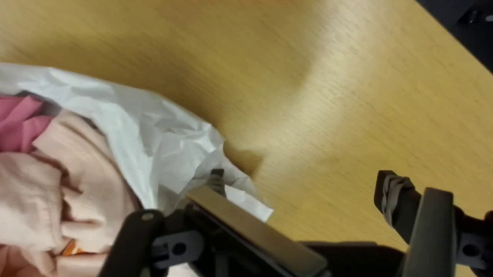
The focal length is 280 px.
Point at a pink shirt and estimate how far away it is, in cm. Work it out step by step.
Position in the image: (23, 123)
Edge pixels: (27, 94), (27, 152)
Size in the image = 152 - 94 = 58 px
True size: about 4.1 cm
Distance from the camera = focal length * true size / size in the image = 280 * 4.1 / 58 = 19.8 cm
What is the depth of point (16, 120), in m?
0.198
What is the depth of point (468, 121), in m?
0.252
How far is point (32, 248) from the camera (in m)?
0.193
